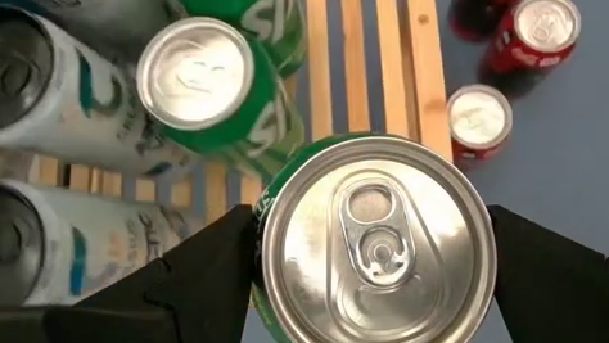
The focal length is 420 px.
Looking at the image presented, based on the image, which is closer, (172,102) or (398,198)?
(398,198)

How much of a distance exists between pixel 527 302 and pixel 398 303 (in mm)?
26

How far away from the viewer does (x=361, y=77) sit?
31.0 centimetres

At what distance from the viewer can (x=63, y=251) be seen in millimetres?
167

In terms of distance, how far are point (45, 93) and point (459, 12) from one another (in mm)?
405

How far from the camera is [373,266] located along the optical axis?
9.1 centimetres

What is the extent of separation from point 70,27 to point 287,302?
201 mm

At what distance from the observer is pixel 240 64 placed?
193 mm

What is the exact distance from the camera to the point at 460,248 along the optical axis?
0.091 meters

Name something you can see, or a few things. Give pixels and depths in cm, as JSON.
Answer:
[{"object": "green can", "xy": [375, 258], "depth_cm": 9.1}]

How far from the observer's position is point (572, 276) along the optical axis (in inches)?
2.67

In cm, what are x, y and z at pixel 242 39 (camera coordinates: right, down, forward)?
(-2.9, -6.2, 19.5)

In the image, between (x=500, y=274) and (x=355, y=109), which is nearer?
(x=500, y=274)

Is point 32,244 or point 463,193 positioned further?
point 32,244

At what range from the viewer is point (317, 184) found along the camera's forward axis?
9.6 centimetres

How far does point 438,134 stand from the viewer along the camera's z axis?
0.966 feet

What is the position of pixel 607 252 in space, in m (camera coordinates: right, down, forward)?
(0.310, 0.083, 0.407)

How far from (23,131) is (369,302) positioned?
0.516 ft
